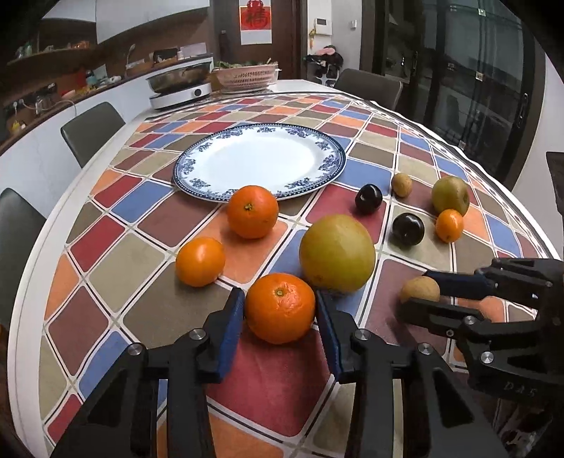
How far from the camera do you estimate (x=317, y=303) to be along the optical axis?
11.2 cm

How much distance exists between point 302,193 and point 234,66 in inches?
33.26

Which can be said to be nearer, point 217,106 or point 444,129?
point 217,106

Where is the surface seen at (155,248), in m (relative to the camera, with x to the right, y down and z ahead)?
(-0.110, 0.008, 0.169)

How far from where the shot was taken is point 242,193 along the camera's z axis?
0.158 metres

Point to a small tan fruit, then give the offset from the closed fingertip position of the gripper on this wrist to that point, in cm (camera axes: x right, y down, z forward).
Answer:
(419, 288), offset (8.9, -0.4, -1.6)

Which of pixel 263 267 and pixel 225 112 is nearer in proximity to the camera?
pixel 263 267

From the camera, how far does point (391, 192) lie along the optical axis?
217 millimetres

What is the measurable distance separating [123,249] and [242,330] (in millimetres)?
144

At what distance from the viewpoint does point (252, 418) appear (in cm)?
8.7

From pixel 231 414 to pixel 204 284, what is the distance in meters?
0.085

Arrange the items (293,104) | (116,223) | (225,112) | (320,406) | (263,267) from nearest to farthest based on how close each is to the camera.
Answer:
(320,406) → (263,267) → (116,223) → (225,112) → (293,104)

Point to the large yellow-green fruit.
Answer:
[337, 252]

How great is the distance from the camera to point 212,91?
2.359 feet

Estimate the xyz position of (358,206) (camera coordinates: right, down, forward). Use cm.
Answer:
(7.3, -3.0, 18.8)

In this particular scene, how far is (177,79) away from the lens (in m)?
0.531

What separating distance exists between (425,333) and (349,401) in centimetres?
7.0

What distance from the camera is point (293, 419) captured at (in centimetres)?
8.7

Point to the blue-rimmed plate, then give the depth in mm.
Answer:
[197,183], 216 mm

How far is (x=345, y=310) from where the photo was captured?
0.131 metres
